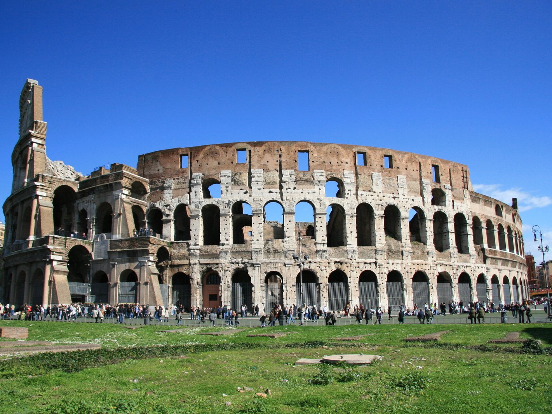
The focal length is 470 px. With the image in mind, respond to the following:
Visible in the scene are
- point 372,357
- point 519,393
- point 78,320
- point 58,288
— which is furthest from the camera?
point 58,288

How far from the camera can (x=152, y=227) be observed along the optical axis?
38396 millimetres

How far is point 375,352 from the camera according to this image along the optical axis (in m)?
12.9

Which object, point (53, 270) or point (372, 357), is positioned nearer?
point (372, 357)

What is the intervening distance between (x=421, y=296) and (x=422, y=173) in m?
10.2

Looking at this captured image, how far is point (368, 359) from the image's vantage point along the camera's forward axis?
35.3 ft

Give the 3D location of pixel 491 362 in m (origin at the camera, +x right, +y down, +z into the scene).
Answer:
(4.92, 3.55, 10.76)

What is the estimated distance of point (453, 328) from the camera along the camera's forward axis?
20.8 meters

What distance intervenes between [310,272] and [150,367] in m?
26.5

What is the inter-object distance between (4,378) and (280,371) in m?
5.26

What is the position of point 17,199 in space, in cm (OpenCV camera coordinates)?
(-2138, -63, 3882)

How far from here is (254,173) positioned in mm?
35837

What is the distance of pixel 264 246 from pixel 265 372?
24.7 m

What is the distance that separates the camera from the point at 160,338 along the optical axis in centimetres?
1770

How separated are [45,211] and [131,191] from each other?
21.2 ft

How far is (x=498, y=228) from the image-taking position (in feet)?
152

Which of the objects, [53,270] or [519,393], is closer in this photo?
[519,393]

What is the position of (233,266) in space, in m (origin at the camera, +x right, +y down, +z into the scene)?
(-3.14, 4.38, 34.55)

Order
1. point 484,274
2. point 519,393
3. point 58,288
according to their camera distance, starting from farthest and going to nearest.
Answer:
1. point 484,274
2. point 58,288
3. point 519,393

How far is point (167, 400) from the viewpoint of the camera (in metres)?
7.38

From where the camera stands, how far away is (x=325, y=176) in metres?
36.3

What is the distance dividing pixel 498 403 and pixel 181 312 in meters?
28.3

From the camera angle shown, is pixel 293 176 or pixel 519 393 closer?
pixel 519 393
